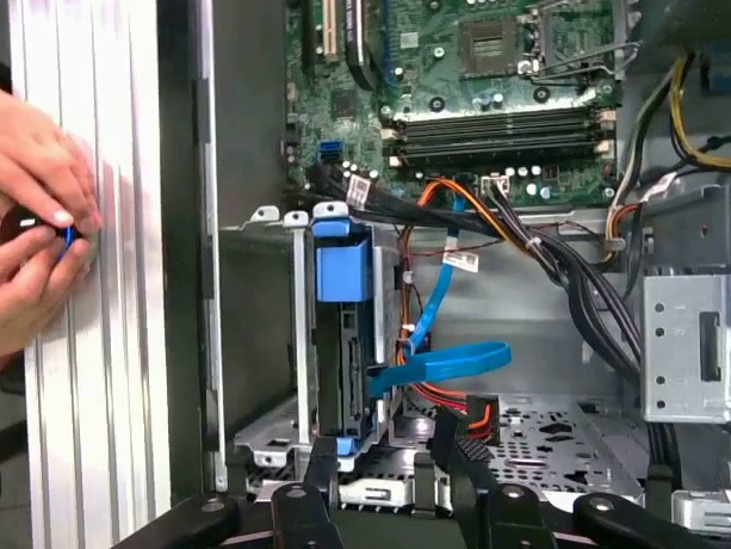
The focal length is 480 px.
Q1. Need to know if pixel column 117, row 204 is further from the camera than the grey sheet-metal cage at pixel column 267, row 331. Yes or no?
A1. yes

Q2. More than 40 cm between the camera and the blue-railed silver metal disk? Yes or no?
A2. no

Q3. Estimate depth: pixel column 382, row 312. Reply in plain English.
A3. I'd say 23.7 cm.

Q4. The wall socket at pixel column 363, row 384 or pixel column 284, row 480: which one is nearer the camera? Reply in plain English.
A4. I can't spot any wall socket.

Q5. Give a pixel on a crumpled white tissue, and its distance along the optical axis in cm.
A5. This photo doesn't show any crumpled white tissue.

